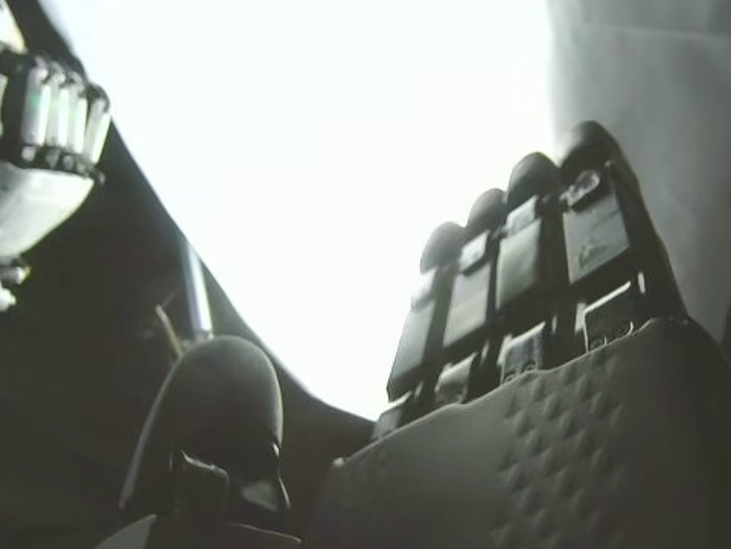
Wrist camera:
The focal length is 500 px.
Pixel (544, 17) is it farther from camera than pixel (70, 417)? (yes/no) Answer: no
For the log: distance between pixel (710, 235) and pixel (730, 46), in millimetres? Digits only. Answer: 112
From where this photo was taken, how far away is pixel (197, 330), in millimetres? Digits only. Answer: 707
